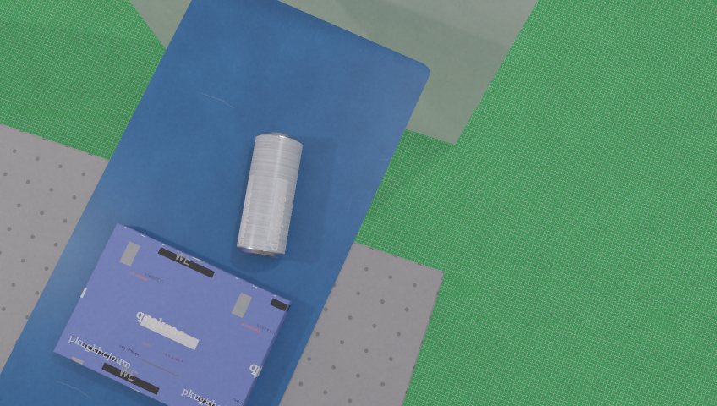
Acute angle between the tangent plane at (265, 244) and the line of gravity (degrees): 72 deg
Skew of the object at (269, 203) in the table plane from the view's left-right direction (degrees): 81 deg
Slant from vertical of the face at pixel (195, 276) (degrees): 90 deg
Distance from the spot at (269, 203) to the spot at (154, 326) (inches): 7.2 in
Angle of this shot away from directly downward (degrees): 8 deg
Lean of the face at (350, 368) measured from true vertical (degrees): 90 deg
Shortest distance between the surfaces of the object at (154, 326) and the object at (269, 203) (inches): 1.0 in
